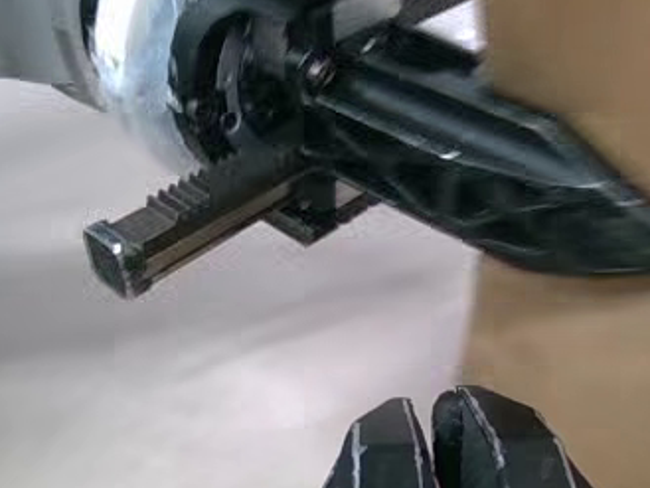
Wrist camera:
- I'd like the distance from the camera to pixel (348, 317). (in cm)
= 24.2
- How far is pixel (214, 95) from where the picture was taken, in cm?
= 15.7
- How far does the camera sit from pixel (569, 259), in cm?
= 12.5
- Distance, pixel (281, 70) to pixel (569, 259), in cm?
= 6.4
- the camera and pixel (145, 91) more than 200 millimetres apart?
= nope
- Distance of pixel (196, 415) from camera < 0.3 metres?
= yep
